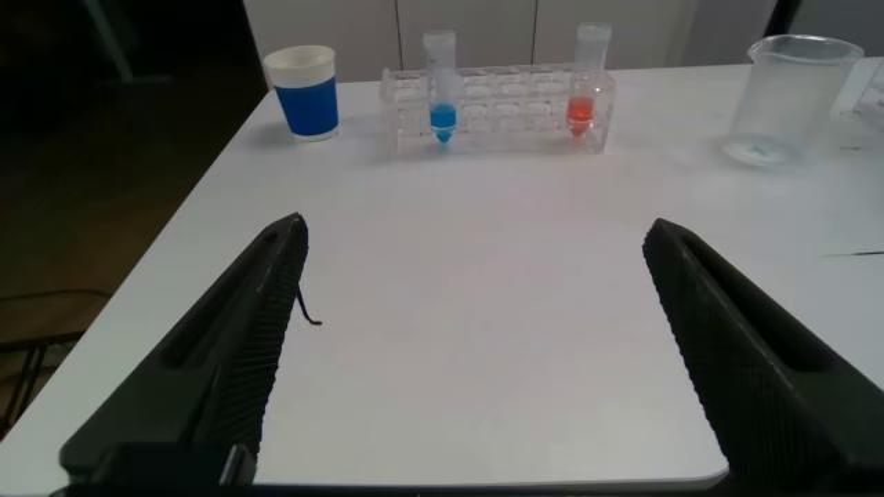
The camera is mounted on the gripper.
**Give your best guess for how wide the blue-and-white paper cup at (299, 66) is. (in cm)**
approx. 6 cm

